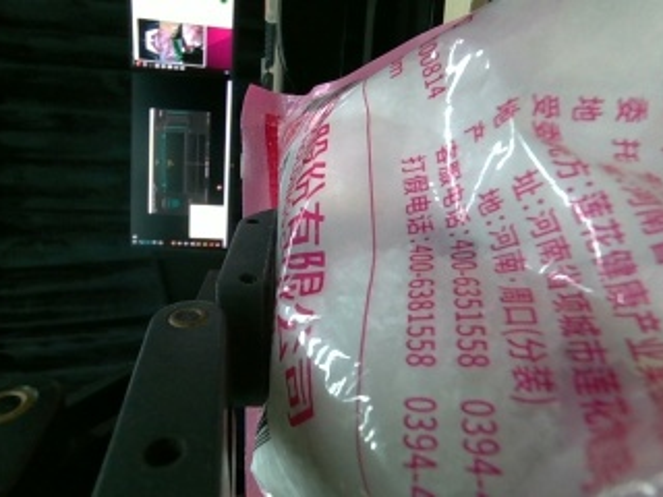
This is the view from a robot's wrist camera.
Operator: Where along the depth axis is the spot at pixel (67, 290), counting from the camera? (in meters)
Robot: It's about 2.037 meters away.
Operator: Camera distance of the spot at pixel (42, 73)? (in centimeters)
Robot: Roughly 186.4 centimeters from the viewpoint.
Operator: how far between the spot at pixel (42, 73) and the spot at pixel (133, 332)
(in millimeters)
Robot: It comes to 1217 millimeters.
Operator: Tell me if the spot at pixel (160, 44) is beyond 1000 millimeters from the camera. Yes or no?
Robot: yes
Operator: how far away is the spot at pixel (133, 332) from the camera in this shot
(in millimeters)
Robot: 2099 millimeters or so.
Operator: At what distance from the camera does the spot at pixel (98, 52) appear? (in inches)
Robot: Looks like 73.7 inches.
